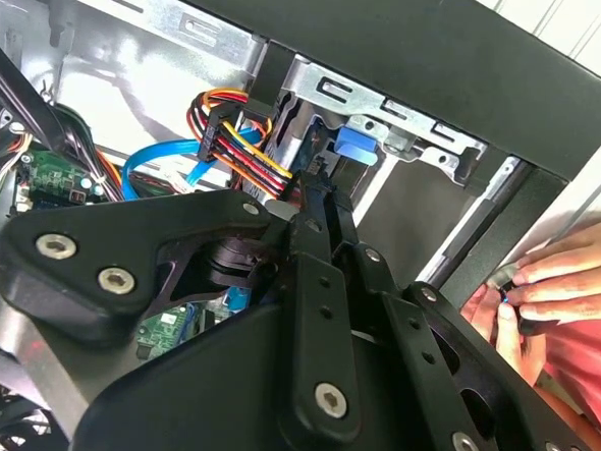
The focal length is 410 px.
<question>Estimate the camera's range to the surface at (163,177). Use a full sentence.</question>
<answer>The surface at (163,177) has a depth from the camera of 0.288 metres.</answer>
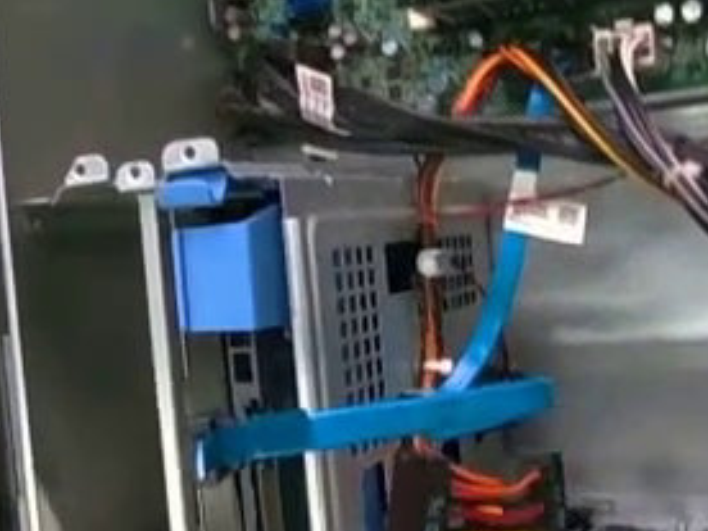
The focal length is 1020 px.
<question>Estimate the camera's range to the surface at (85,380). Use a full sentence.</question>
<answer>The surface at (85,380) has a depth from the camera of 0.312 metres.</answer>
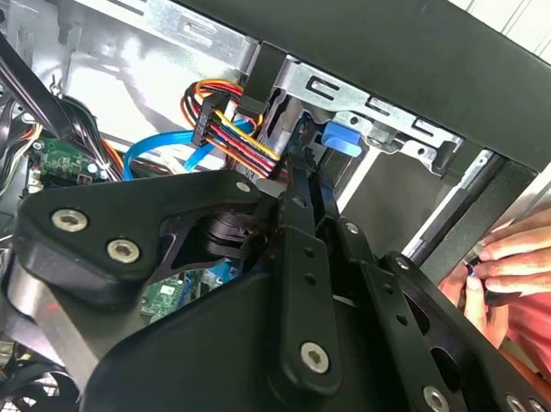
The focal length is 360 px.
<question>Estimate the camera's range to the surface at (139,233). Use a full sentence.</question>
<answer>The surface at (139,233) has a depth from the camera of 0.075 metres.</answer>
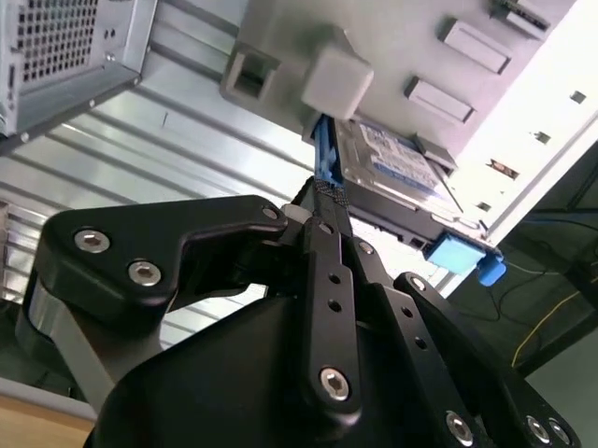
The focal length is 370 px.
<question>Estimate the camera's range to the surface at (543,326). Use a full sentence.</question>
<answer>The surface at (543,326) has a depth from the camera of 1.557 metres.</answer>
